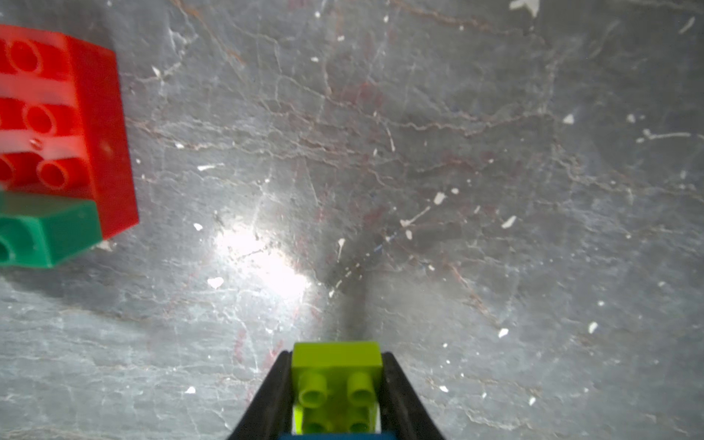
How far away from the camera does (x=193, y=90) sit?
9.4 cm

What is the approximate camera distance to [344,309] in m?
0.131

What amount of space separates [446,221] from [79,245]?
0.474ft

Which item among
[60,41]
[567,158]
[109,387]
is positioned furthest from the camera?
[109,387]

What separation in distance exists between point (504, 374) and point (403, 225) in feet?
0.369

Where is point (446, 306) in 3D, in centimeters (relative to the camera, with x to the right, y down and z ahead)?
(5.0, 4.3, 13.5)

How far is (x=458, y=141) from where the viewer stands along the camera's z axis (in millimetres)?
108

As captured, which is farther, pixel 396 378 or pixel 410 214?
pixel 410 214

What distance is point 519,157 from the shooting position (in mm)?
112

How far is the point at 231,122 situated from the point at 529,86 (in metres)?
0.121

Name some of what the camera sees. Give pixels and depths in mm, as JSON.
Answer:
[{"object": "lime-green brick", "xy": [336, 383], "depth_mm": 86}]

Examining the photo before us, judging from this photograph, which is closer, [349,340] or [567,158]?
[567,158]

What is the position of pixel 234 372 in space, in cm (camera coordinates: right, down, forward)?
(-6.7, 8.1, 13.9)

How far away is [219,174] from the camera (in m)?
0.105

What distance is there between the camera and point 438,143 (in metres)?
0.108

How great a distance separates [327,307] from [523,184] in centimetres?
10.8

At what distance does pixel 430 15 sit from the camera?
3.67 inches

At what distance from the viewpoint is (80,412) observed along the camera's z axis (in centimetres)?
14.1
